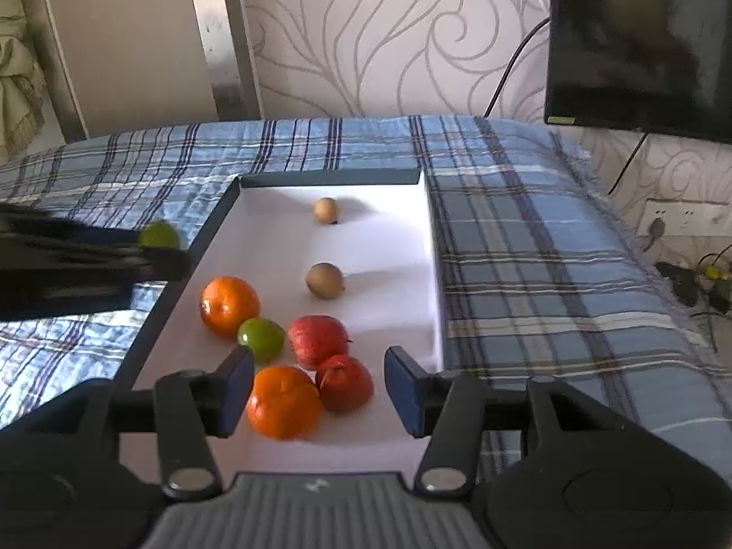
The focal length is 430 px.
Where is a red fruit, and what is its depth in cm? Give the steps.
Position in the image: (316, 337)
Edge pixels: (293, 349), (344, 328)
Size in the image = √((344 - 293)² + (349 - 328)²) = 55 px
True size ≈ 3.1 cm
Distance = focal length × true size / size in the image = 430 × 3.1 / 55 = 24.2 cm
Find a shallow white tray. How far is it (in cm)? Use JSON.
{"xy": [268, 240], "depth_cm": 36.9}
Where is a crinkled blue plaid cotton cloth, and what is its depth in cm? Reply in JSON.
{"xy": [551, 287], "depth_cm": 28.4}
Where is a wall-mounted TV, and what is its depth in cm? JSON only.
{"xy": [658, 44], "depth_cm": 43.0}
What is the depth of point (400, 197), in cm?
37.3
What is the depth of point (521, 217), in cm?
35.6
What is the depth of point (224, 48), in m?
0.58
